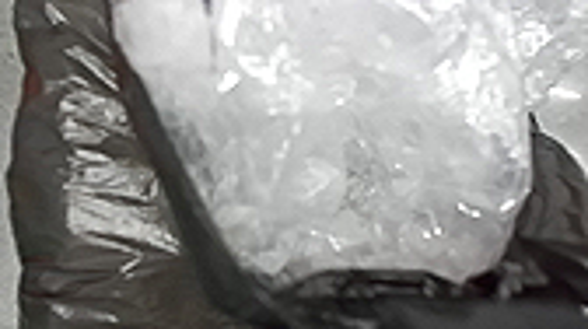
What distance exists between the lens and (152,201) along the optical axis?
6.03 inches

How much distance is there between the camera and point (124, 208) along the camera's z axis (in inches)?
5.85
